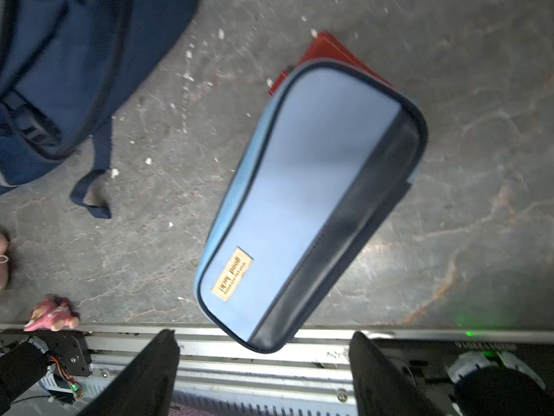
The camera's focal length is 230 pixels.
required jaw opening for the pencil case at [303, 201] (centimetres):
11.7
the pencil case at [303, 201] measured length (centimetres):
23.4
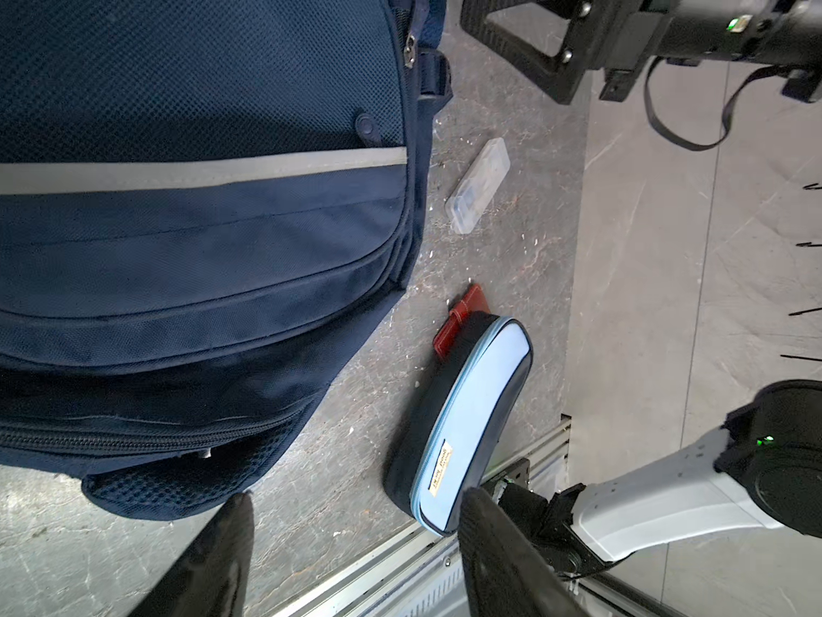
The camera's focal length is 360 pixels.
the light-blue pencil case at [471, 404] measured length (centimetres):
21.5
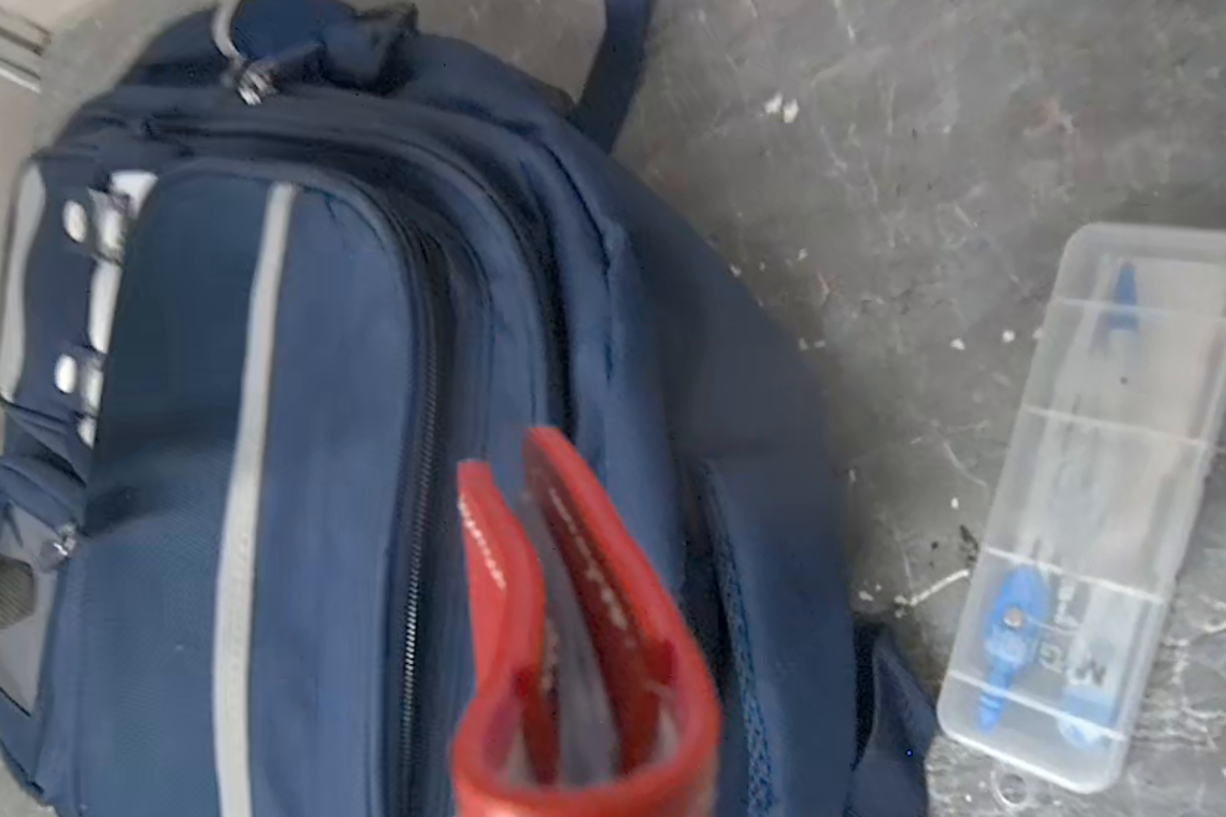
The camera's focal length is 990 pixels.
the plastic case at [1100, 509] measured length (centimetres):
12.7
